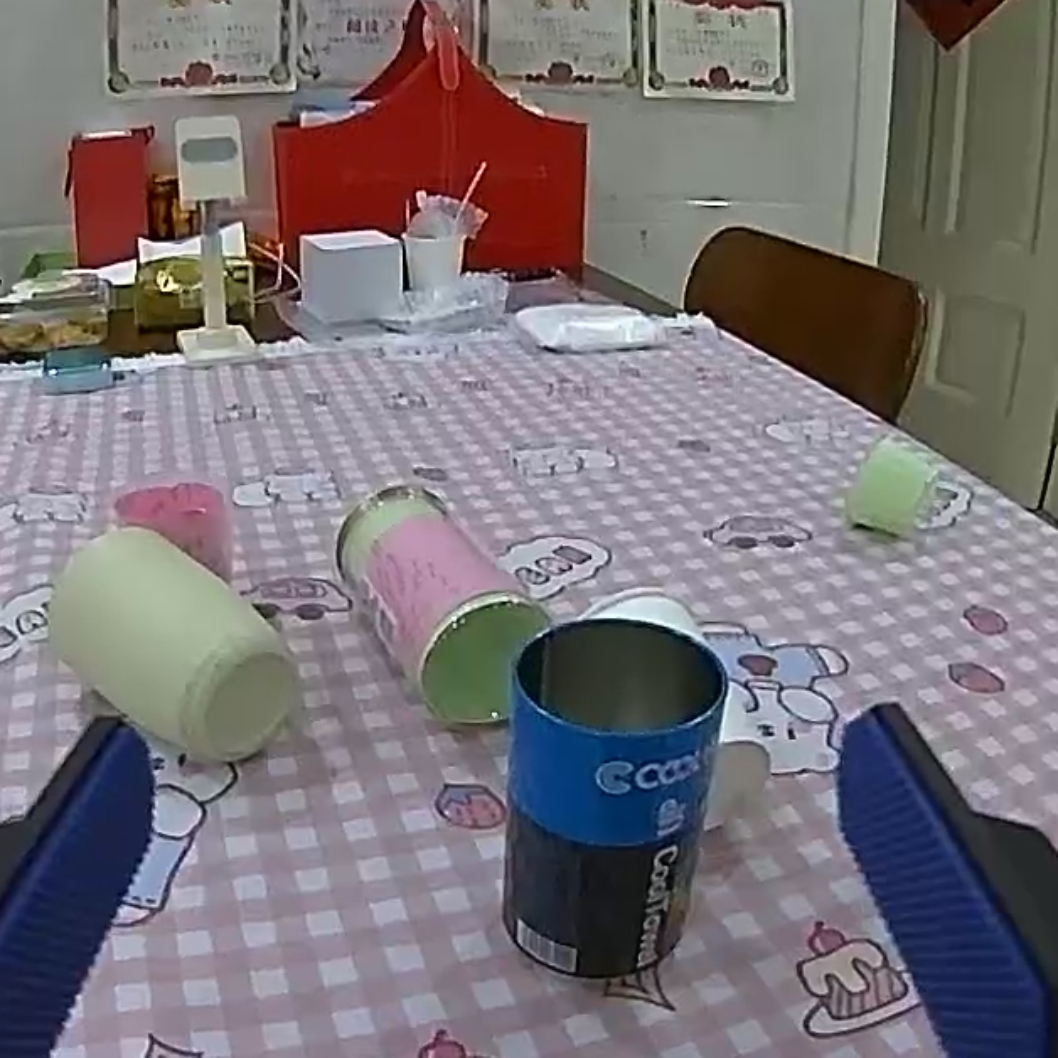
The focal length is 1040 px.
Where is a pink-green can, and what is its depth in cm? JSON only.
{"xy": [448, 619], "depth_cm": 43.7}
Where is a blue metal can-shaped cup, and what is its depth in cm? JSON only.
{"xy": [617, 703], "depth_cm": 33.7}
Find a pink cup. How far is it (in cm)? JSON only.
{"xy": [187, 512], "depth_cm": 51.3}
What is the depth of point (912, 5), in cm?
235.0
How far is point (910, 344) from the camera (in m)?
1.03
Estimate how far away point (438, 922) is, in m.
0.35
